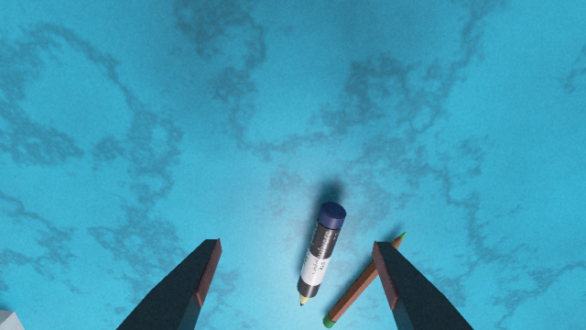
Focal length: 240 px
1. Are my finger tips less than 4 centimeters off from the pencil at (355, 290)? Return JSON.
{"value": false}
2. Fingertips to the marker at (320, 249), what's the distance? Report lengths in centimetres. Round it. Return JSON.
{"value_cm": 4}
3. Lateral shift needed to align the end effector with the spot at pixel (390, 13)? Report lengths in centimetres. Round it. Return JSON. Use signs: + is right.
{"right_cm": 4}
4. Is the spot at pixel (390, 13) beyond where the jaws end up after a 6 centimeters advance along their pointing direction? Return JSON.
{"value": false}
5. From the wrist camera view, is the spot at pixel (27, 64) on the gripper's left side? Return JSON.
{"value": true}
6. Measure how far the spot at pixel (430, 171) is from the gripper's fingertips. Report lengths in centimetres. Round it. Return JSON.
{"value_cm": 9}
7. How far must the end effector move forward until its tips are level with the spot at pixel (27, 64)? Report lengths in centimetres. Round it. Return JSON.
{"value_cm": 4}
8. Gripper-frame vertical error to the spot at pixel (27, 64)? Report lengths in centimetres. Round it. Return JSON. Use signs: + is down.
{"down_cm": -8}
